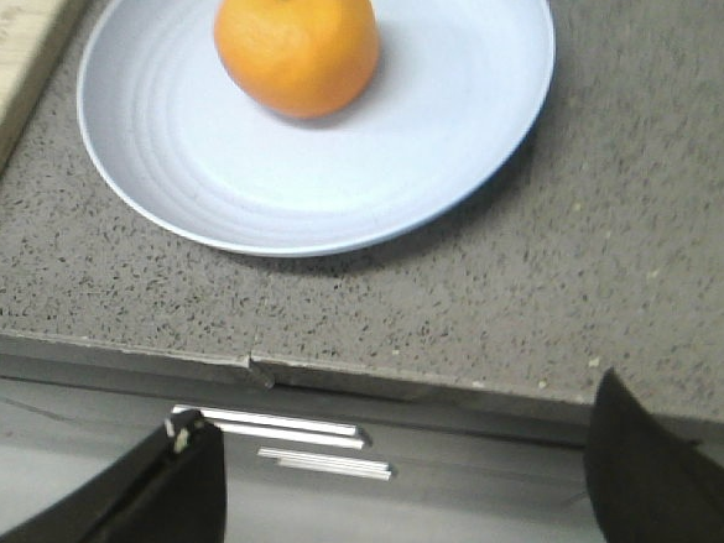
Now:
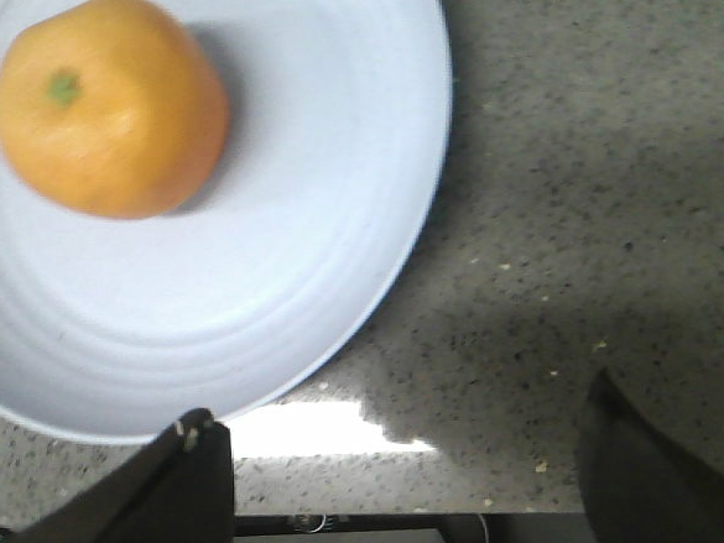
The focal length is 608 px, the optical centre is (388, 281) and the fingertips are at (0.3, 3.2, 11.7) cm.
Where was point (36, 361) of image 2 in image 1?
[172, 204]
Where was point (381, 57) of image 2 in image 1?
[497, 51]
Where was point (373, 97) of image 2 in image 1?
[485, 76]
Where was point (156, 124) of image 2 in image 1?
[342, 28]
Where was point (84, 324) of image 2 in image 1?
[217, 192]
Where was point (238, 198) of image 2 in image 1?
[364, 126]
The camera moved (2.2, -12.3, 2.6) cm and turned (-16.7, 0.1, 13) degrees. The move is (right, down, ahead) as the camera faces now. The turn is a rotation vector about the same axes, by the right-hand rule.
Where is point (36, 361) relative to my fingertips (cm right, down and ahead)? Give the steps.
Same point in image 1: (172, 204)
Lens distortion: small
With the camera's turn undone = (172, 204) rotated by (16.7, -0.1, -13) degrees = (122, 70)
Disparity in y = 70 - 361 = -291 px
Pixels from centre = 70 - 281 = -211 px
Depth = (focal length * move down - pixels from centre * move ahead) / disparity = (608 * (-12.3) - (-211) * 2.6) / (-291) = (-7478.4 - (-548.6)) / (-291) = -6929.8 / (-291) = 23.8 cm
Right of the camera: about -13.6 cm
Down from the camera: about 3.1 cm
From the fingertips = (right, down, depth) - fingertips = (-13.6, 3.1, 23.8) - (0.3, 3.2, 11.7) = (-13.9, -0.1, 12.1) cm
Between the fingers? no
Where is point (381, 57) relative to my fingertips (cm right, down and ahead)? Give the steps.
Same point in image 1: (497, 51)
Lens distortion: small
With the camera's turn undone = (497, 51) rotated by (16.7, -0.1, -13) degrees = (429, -207)
Disparity in y = -207 - 57 = -264 px
Pixels from centre = -207 - 281 = -488 px
Depth = (focal length * move down - pixels from centre * move ahead) / disparity = (608 * (-12.3) - (-488) * 2.6) / (-264) = (-7478.4 - (-1268.8)) / (-264) = -6209.6 / (-264) = 23.5 cm
Right of the camera = (x - centre x) * depth / focal length = (381 - 388) * 23.5 / 608 = -0.3 cm
Down from the camera = (y - centre y) * depth / focal length = (57 - 281) * 23.5 / 608 = -8.7 cm
From the fingertips = (right, down, depth) - fingertips = (-0.3, -8.7, 23.5) - (0.3, 3.2, 11.7) = (-0.6, -11.9, 11.8) cm
Between the fingers? no
